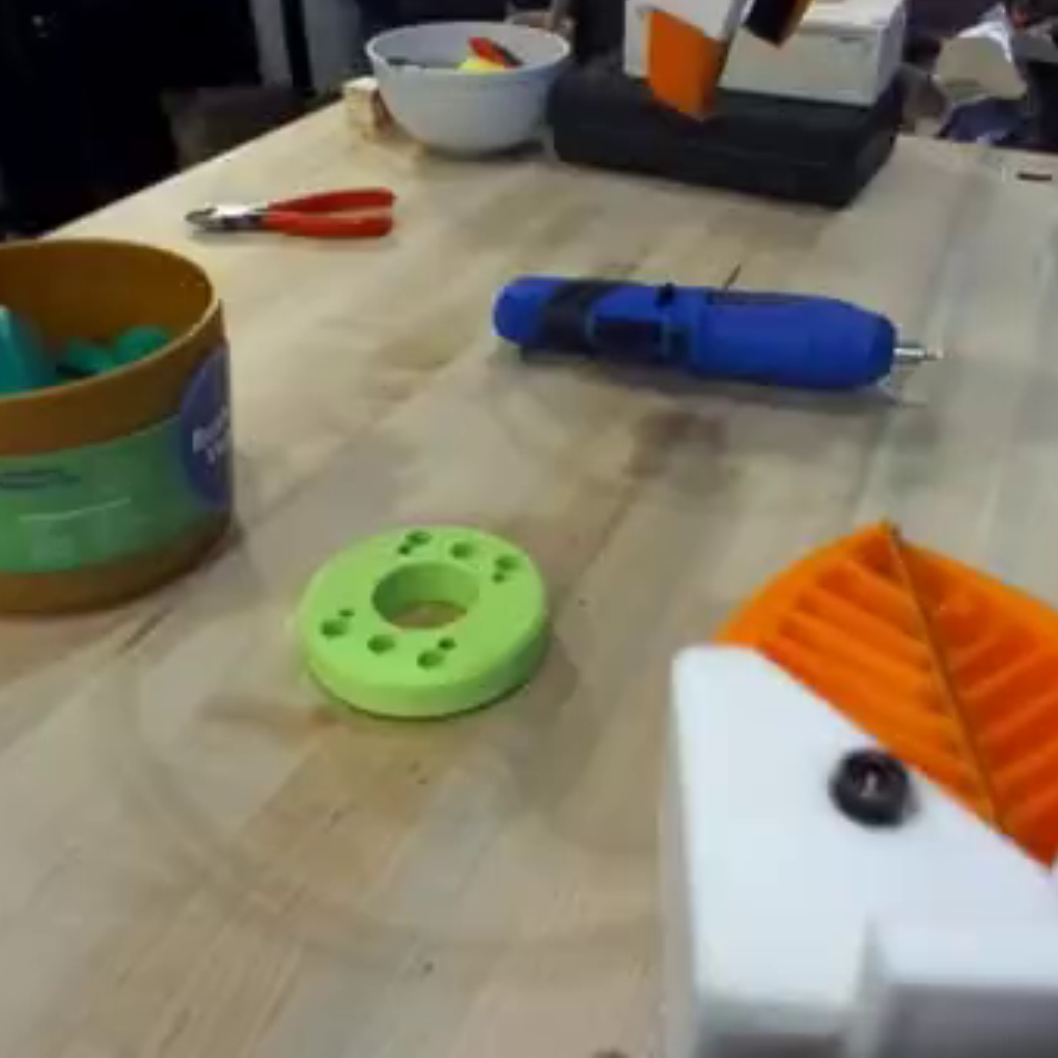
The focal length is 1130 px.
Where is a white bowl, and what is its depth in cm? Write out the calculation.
Location: (465, 79)
Opposite edges: (378, 88), (549, 88)
Size in pixels = 549 − 378 = 171 px
Physical size ≈ 12.5 cm
Distance from the camera = focal length × physical size / size in pixels = 1130 × 12.5 / 171 = 82.6 cm
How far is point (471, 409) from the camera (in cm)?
55.7
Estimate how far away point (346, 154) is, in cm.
87.1
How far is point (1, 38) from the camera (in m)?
1.930
